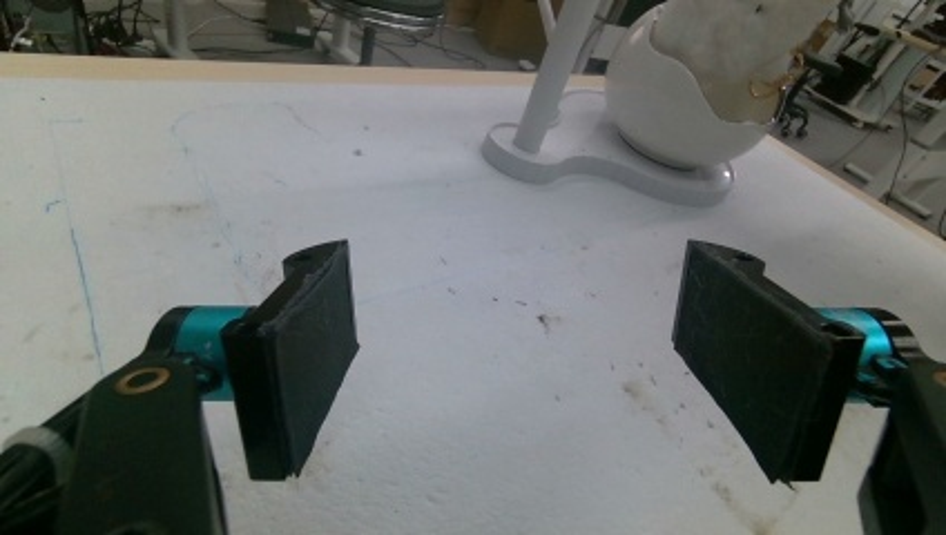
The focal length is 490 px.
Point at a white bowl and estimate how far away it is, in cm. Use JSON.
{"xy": [672, 128], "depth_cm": 35.4}
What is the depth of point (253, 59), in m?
1.74
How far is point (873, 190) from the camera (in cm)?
242.3
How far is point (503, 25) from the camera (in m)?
2.46
